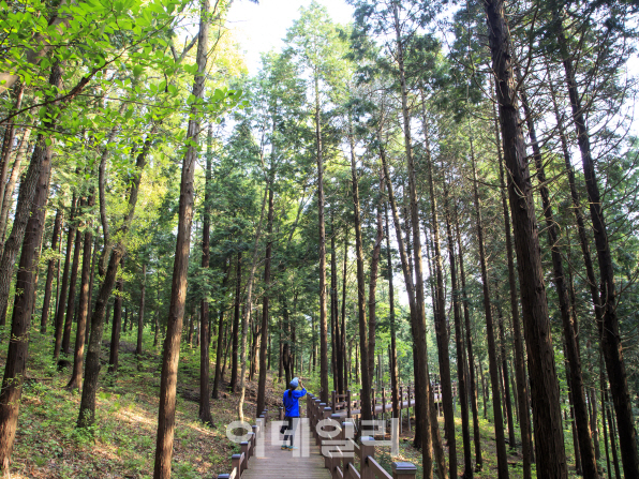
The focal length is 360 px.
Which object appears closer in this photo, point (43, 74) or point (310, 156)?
point (43, 74)

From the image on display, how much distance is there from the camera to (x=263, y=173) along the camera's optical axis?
1662 centimetres

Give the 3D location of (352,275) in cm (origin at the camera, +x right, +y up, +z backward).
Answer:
(269, -303, -2966)

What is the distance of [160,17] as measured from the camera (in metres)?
2.62

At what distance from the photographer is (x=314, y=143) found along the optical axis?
51.6 ft

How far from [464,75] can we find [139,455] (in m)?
11.8

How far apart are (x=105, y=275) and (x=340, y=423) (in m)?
7.34

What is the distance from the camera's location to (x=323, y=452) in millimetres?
7390

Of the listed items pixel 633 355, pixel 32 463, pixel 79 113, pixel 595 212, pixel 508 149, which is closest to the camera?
pixel 79 113

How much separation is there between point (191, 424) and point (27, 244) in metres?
8.93

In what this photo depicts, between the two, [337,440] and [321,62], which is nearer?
[337,440]

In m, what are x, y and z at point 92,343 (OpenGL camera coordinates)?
(-5.83, -2.67, -9.01)

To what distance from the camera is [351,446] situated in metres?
5.63

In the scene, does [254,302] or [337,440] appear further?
[254,302]

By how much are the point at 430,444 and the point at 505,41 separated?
342 inches

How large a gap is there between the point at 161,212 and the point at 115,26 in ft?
47.4

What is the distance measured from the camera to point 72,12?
2.49 metres

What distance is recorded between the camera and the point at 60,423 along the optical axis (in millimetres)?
8534

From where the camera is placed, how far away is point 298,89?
50.4ft

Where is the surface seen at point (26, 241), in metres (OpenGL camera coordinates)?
(-5.79, -0.04, -6.89)

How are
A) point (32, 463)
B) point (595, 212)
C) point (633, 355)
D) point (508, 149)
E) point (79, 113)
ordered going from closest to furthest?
point (79, 113) → point (508, 149) → point (32, 463) → point (595, 212) → point (633, 355)

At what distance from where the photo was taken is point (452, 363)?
48916 mm

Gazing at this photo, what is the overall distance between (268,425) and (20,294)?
930cm
